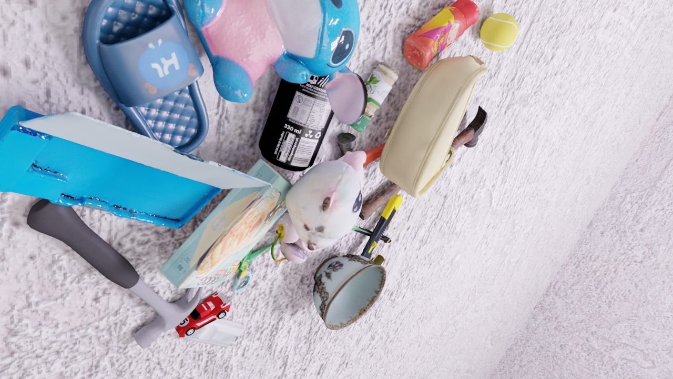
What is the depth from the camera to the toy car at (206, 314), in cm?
77.1
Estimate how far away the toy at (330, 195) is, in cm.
69.8
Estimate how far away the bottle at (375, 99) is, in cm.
74.9
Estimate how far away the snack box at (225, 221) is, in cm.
67.7
